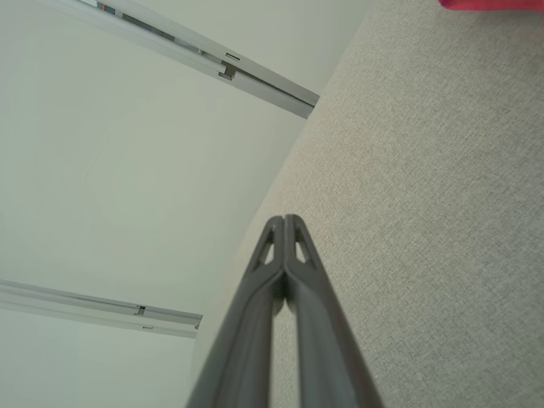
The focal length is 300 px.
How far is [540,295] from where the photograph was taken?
5.62 inches

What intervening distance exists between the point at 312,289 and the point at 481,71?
21.1 centimetres

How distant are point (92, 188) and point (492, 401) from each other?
1019 mm

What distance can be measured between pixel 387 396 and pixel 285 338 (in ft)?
0.448

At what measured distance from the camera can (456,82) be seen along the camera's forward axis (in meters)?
0.214

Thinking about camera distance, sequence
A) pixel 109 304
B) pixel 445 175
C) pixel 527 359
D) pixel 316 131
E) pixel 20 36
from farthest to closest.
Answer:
pixel 109 304
pixel 20 36
pixel 316 131
pixel 445 175
pixel 527 359

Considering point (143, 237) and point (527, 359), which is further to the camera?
point (143, 237)

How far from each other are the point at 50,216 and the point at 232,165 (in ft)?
2.021

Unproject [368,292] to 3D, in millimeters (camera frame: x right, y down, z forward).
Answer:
(75, 69, 236)

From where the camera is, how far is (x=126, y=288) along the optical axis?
1.185 meters

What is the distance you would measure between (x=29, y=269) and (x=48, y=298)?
0.156 meters

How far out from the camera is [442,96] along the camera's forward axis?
0.222 metres

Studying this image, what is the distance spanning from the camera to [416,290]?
200mm

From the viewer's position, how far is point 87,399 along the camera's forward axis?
952mm

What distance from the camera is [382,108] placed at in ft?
0.933

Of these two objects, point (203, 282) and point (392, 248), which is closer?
point (392, 248)

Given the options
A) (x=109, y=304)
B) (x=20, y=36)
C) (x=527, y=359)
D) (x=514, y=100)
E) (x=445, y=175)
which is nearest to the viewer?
(x=527, y=359)

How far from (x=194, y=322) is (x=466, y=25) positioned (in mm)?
1349

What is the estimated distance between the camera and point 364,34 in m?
0.385

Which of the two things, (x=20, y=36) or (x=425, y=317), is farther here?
(x=20, y=36)

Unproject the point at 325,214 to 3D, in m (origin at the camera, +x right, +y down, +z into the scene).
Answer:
(0.056, 0.011, 0.318)

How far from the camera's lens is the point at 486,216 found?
173 millimetres

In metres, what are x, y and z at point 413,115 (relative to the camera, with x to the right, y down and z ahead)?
(0.115, -0.072, 0.244)
